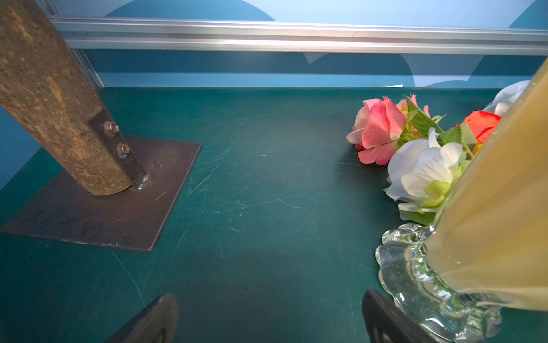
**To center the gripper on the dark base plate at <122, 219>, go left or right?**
left

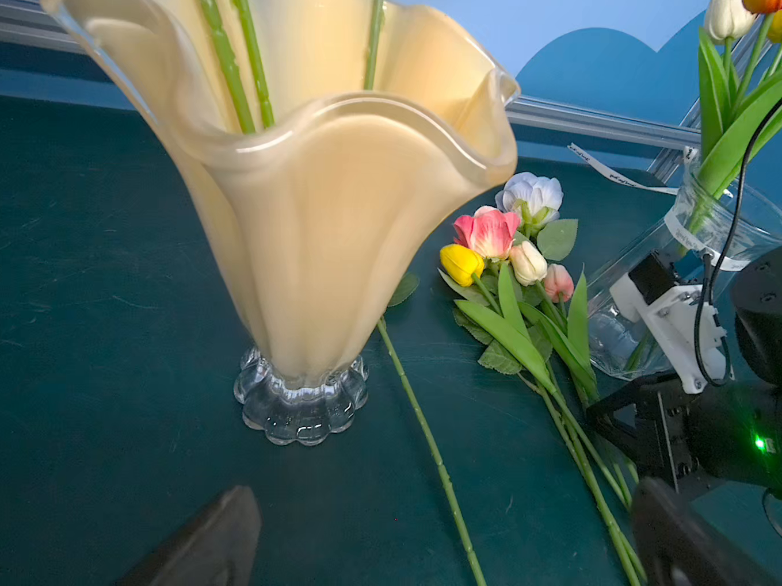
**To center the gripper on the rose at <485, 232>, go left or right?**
right

